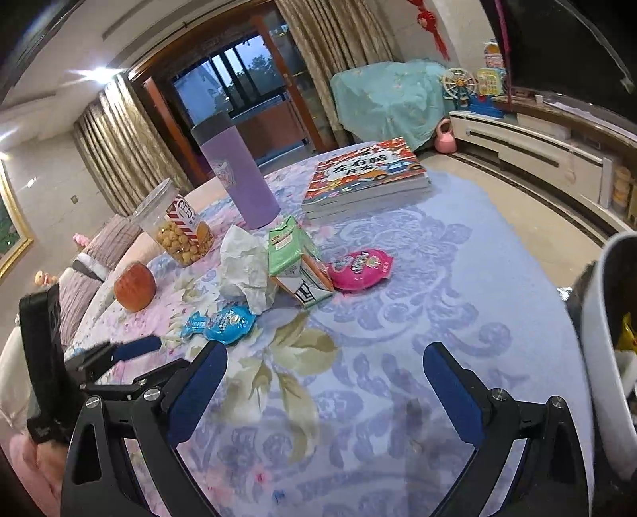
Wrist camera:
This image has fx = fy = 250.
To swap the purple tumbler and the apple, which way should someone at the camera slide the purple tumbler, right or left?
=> left
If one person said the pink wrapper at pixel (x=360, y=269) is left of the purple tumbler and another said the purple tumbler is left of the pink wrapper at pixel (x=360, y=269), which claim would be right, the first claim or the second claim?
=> the second claim
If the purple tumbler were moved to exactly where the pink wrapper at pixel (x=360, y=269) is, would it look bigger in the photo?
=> yes
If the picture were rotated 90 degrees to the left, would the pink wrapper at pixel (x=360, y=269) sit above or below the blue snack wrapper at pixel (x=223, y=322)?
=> above
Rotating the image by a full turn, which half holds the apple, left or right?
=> left
